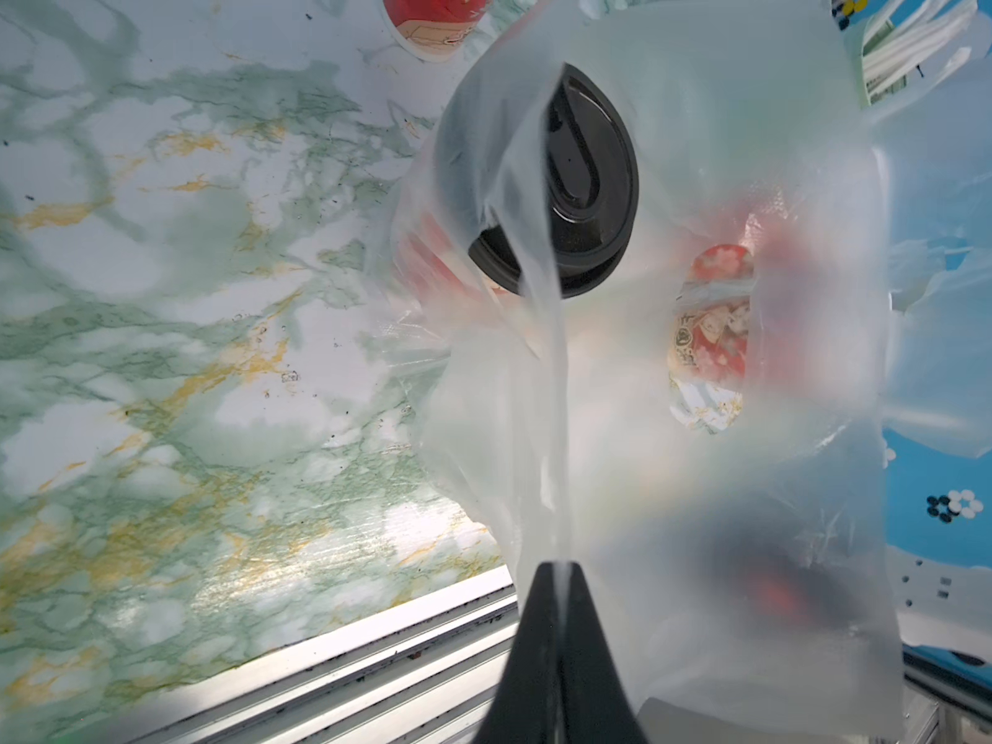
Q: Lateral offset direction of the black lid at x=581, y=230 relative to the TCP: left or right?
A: Right
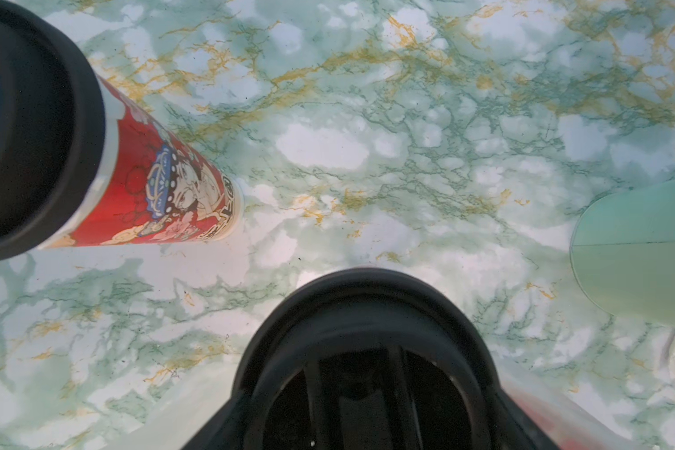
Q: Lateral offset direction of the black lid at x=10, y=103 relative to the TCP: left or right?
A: Left
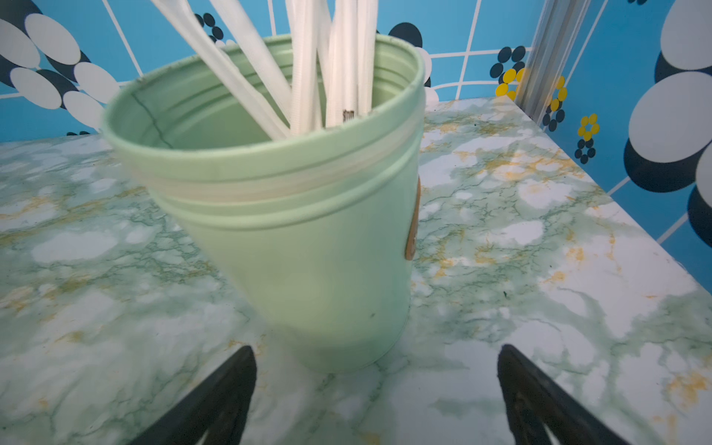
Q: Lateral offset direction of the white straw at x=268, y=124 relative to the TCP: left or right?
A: Left
